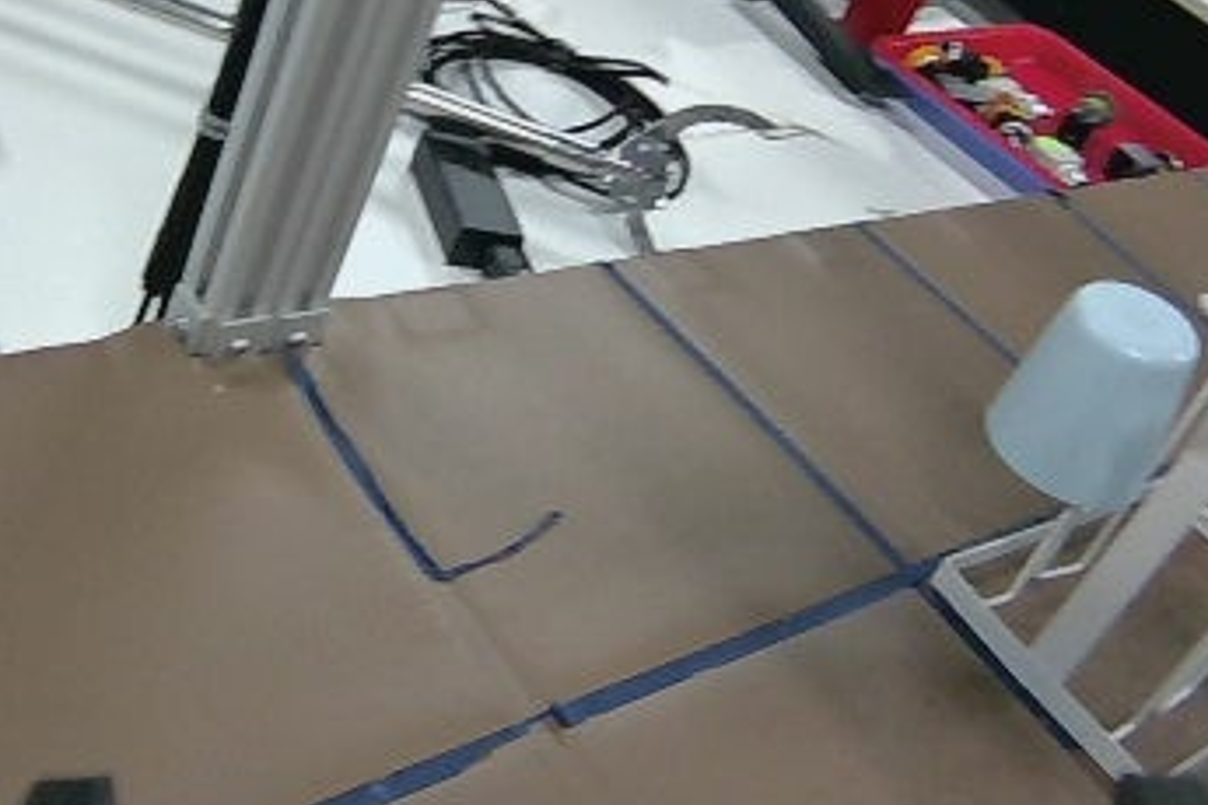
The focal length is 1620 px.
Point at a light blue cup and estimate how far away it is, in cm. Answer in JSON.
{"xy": [1083, 411], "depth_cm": 71.0}
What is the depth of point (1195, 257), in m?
1.214
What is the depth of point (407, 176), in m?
1.031
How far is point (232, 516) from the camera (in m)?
0.633
